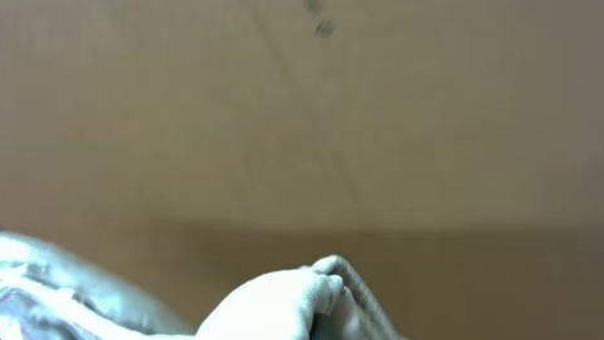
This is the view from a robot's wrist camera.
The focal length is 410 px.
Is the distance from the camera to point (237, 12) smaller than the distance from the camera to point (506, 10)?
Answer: no
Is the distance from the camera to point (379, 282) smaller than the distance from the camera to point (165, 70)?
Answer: no
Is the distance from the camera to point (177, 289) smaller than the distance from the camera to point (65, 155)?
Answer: no
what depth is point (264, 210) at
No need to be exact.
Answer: 51 cm
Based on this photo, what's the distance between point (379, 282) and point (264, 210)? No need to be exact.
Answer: 17 cm
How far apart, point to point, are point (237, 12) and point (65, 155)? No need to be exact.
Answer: 39 cm
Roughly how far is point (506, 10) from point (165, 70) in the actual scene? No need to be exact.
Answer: 31 cm
